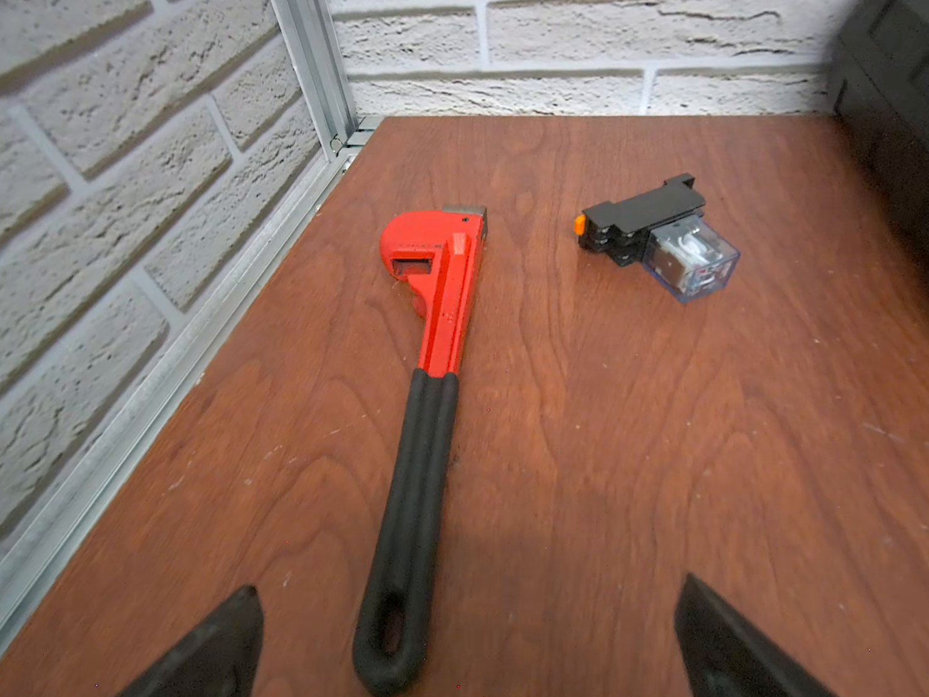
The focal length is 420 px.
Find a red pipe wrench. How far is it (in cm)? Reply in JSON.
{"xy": [430, 245], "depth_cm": 23.8}
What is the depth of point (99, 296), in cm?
22.4
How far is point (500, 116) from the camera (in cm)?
39.0
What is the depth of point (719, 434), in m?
0.180
